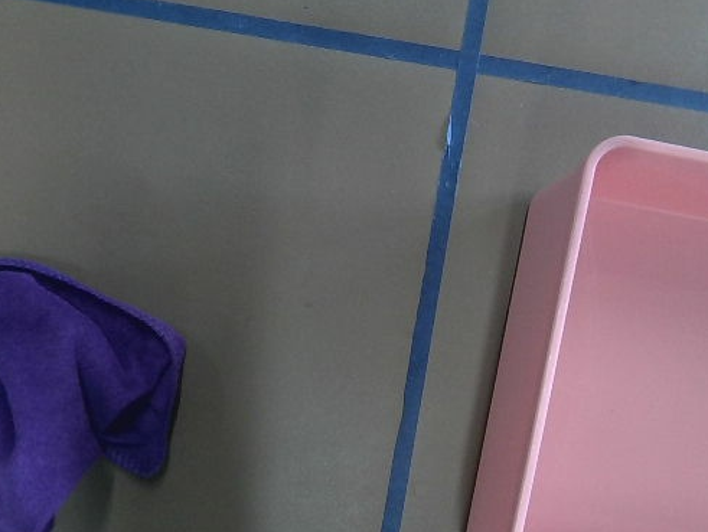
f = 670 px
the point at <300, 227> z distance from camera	351 millimeters
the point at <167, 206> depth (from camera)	349 millimeters
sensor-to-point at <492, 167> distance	352 millimeters
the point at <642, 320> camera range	350 millimeters
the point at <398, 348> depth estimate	355 millimeters
